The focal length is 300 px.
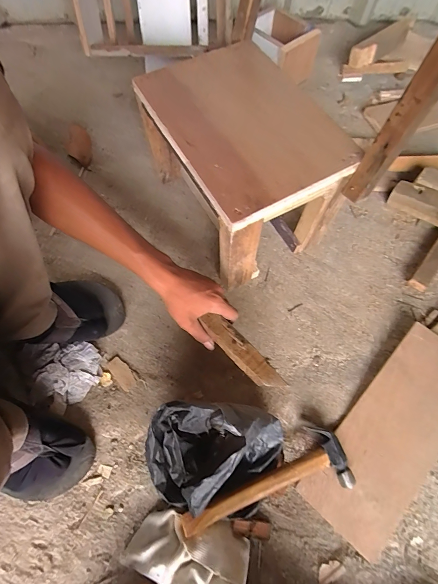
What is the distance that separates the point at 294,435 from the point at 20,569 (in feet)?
1.424

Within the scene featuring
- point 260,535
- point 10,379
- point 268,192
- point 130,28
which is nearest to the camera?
point 268,192

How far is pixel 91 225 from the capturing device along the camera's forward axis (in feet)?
1.300

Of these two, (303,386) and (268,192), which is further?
(303,386)

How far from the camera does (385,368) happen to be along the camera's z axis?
504 millimetres

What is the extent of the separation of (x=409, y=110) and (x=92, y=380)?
575mm

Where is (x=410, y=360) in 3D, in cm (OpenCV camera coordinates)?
(31.9, 11.4, 50.1)

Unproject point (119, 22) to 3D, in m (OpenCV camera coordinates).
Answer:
(-0.242, -0.655, 0.730)

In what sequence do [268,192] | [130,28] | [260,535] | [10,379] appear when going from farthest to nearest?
[130,28]
[10,379]
[260,535]
[268,192]

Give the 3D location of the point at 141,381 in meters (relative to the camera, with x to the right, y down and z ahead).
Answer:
(-0.131, 0.149, 0.504)

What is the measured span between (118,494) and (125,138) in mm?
733

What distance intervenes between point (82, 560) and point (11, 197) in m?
0.488

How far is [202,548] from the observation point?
0.399m

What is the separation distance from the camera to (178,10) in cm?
69.2

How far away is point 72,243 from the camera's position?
614 mm

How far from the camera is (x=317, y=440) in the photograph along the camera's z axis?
485mm

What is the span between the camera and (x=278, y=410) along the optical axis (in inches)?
19.16

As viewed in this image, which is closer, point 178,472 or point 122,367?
point 178,472

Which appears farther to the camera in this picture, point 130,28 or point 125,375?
point 130,28

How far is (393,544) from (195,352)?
401 mm

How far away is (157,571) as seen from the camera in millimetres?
388

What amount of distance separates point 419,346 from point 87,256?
62.7cm

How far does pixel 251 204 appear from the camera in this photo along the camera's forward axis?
381mm
